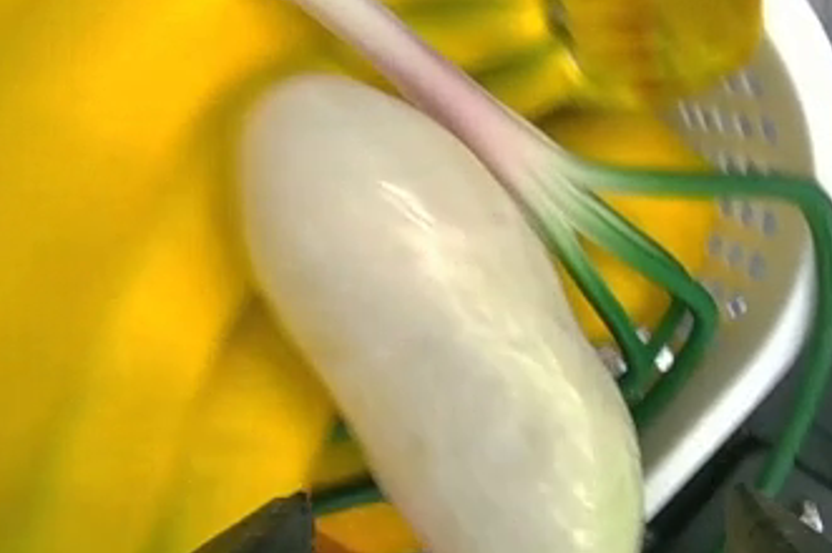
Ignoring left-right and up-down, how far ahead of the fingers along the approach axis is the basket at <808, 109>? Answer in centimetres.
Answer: ~10.9 centimetres
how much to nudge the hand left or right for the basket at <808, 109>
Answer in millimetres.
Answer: Right: 65 millimetres
